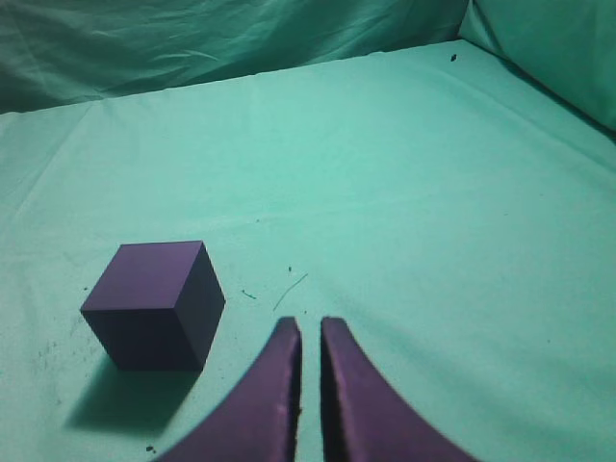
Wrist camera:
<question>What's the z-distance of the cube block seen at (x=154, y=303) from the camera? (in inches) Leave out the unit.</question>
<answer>9.7</answer>
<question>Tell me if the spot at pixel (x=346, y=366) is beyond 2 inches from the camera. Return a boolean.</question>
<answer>True</answer>
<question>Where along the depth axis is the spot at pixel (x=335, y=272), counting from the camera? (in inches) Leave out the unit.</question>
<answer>12.7</answer>
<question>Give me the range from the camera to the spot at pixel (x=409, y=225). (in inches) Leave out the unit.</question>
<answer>13.8</answer>
